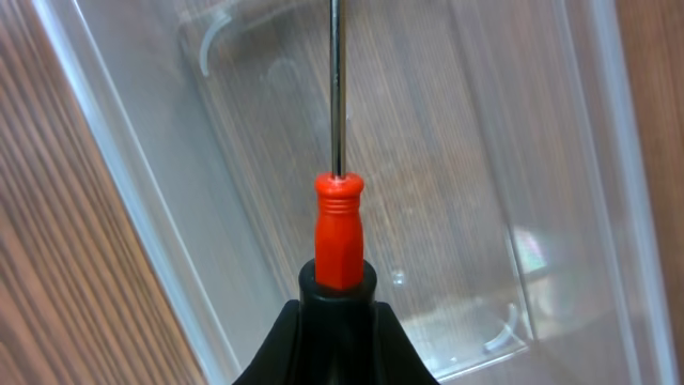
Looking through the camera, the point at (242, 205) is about 22.7 centimeters away.
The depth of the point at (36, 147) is 21.4 centimeters.
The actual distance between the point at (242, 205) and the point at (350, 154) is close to 7.8 centimeters.
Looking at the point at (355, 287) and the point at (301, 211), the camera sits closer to the point at (355, 287).
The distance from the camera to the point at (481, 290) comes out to 24.6 centimeters.
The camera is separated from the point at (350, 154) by 22.4 centimeters.
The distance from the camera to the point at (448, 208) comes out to 23.4 centimeters.
